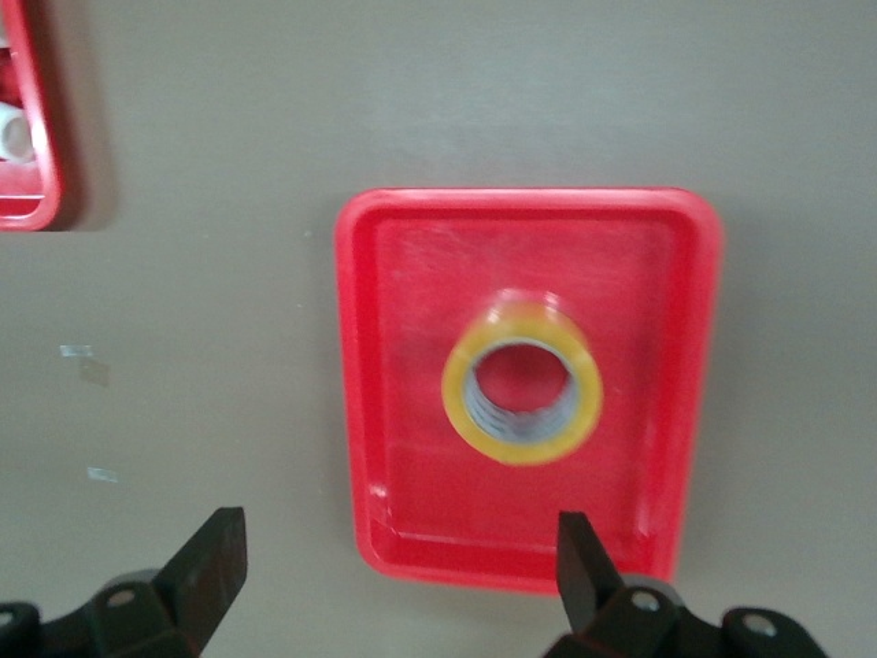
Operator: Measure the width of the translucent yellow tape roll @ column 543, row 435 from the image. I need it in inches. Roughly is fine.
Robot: About 4 inches
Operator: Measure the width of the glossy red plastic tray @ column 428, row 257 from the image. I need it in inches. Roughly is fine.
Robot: About 10 inches
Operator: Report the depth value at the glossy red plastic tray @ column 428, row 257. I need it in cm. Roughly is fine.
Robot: About 41 centimetres
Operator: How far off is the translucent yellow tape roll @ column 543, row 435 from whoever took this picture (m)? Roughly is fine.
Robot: About 0.39 metres
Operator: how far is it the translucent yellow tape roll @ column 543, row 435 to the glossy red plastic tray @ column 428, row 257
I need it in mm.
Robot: About 159 millimetres
